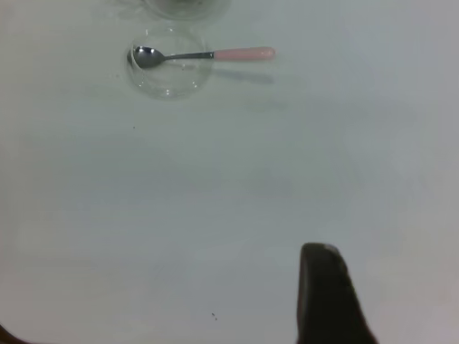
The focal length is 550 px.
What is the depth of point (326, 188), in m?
0.497
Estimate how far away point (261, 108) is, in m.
0.537
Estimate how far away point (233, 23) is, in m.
0.588
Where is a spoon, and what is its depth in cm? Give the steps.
Location: (147, 56)
Endpoints: (127, 57), (272, 57)
Apparent span = 272 - 127 = 145 px
Actual span: about 14.9 cm
Distance from the camera = focal length * actual span / apparent span = 550 * 14.9 / 145 = 56.5 cm
